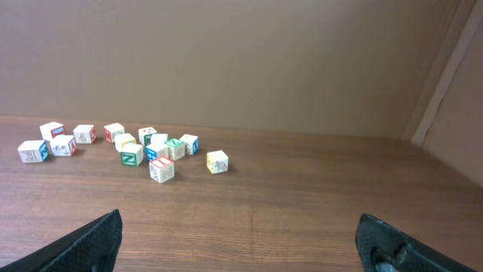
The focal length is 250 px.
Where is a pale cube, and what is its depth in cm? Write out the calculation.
Location: (32, 148)
Edge pixels: (33, 141), (34, 162)
Apparent span = √((34 - 33)² + (162 - 141)²) = 21 px
Actual span ≈ 3.7 cm
Depth = focal length × actual span / apparent span = 250 × 3.7 / 21 = 44.0 cm
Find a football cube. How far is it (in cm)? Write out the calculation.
Location: (63, 143)
Edge pixels: (63, 135), (63, 156)
Apparent span = 156 - 135 = 21 px
Actual span ≈ 3.8 cm
Depth = focal length × actual span / apparent span = 250 × 3.8 / 21 = 45.2 cm
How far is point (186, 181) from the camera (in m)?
0.417
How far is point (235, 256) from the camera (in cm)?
29.3
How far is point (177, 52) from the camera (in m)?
0.562
